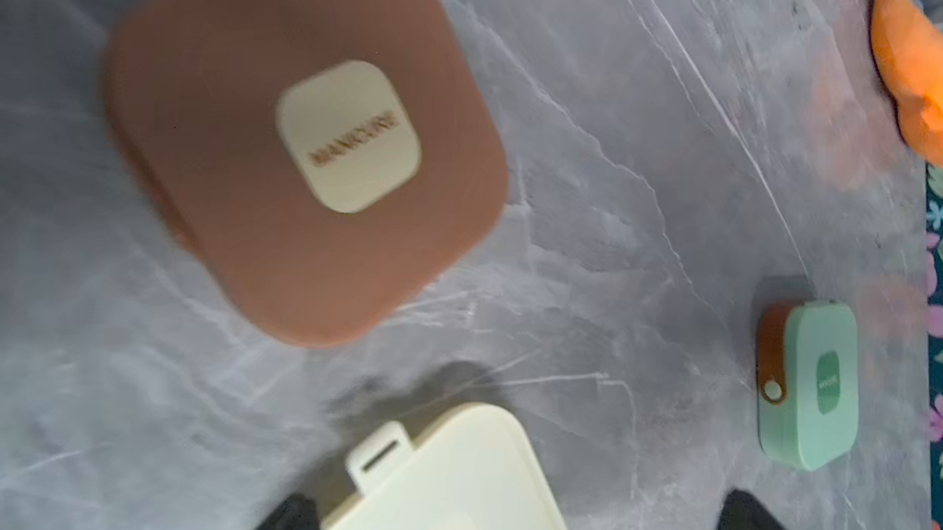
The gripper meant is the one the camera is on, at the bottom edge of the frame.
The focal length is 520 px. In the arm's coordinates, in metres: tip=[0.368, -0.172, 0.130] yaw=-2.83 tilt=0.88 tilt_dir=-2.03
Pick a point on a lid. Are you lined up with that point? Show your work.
Lid: pixel (301, 122)
Spot straight below the gripper: (319, 408)
Gap right in the image ≈ -0.019 m
Gap up in the image ≈ 0.086 m
Image right, in the arm's axes = (cos(yaw), sin(yaw)) = (cos(-2.83), sin(-2.83)) = (-0.952, -0.307)
Image up, in the arm's axes = (-sin(yaw), cos(yaw)) = (0.307, -0.952)
Move = gap right × image right + gap up × image up = -0.019 × (-0.952, -0.307) + 0.086 × (0.307, -0.952) = (0.044, -0.076) m
Goal = tip + move = (0.368, -0.172) + (0.044, -0.076) = (0.412, -0.248) m
Distance to move = √(0.044² + (-0.076)²) = 0.088 m
Lined up (within 0.02 m)? 0.088 ≥ 0.02, so no
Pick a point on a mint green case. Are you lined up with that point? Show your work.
Mint green case: pixel (807, 427)
Spot straight below the gripper: (319, 408)
Gap right in the image ≈ 0.321 m
Gap up in the image ≈ -0.053 m
Image right, in the arm's axes = (cos(yaw), sin(yaw)) = (cos(-2.83), sin(-2.83)) = (-0.952, -0.307)
Image up, in the arm's axes = (-sin(yaw), cos(yaw)) = (0.307, -0.952)
Move = gap right × image right + gap up × image up = 0.321 × (-0.952, -0.307) + (-0.053) × (0.307, -0.952) = (-0.322, -0.048) m
Goal = tip + move = (0.368, -0.172) + (-0.322, -0.048) = (0.046, -0.220) m
Distance to move = √((-0.322)² + (-0.048)²) = 0.326 m
Lined up (within 0.02 m)? 0.326 ≥ 0.02, so no
